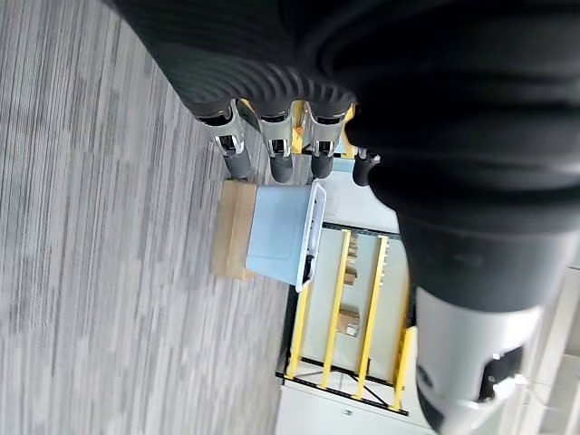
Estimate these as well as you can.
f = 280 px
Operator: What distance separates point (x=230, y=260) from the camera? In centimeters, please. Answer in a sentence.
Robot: That's 123 centimeters.
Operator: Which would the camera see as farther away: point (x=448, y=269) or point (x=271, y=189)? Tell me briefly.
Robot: Point (x=271, y=189).
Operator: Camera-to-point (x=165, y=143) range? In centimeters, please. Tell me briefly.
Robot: Around 84 centimeters.
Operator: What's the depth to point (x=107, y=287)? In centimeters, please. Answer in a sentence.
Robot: The depth is 75 centimeters.
